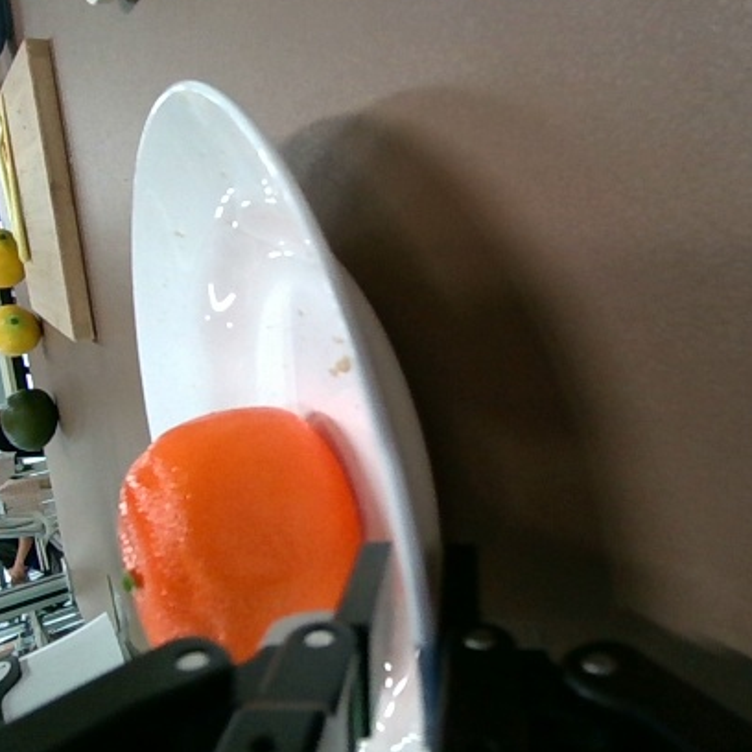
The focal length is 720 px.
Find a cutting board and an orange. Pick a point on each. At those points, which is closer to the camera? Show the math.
Cutting board: at (58, 281), depth ~ 60.8 cm
Orange: at (242, 528), depth ~ 16.1 cm
Comparison: 16.1 < 60.8
Closer: orange
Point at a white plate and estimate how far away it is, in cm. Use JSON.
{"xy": [253, 317], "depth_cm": 23.6}
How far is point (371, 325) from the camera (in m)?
0.16
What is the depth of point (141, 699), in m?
0.10
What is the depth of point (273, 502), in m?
0.17
